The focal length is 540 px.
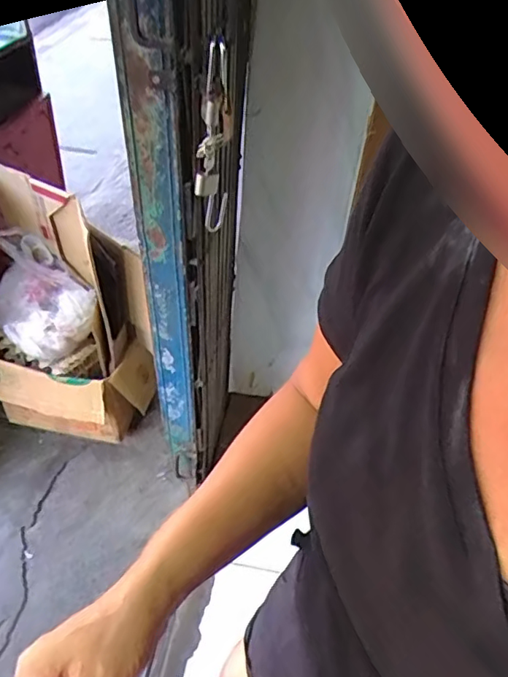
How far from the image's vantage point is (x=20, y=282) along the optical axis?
4.509 ft

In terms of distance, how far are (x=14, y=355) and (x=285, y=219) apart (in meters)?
0.822

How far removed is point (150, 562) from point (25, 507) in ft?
4.279

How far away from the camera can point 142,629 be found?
344 mm

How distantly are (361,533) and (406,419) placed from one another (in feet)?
0.222

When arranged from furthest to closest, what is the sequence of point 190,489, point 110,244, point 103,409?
point 190,489 → point 103,409 → point 110,244

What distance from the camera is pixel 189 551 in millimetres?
382

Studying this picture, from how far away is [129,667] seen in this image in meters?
0.331

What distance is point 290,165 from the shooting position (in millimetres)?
1215

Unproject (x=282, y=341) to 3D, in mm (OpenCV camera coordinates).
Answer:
(83, 10, 1584)

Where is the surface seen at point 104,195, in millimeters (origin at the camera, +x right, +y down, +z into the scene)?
(-703, -675, 2529)

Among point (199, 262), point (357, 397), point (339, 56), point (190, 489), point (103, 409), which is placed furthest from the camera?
point (190, 489)

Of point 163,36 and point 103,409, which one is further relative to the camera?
point 103,409

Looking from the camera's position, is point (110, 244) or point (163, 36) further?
point (110, 244)

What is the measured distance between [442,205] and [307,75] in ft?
3.107

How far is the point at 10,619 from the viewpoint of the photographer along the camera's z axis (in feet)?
4.232

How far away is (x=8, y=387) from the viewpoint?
1406 millimetres

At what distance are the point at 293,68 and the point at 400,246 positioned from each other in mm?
942

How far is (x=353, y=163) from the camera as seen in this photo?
3.924ft

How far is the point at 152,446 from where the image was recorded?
1.626m

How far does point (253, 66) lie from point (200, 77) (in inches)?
15.99

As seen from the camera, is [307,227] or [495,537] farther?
[307,227]

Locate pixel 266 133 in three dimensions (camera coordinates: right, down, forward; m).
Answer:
(0.026, -0.446, 1.170)
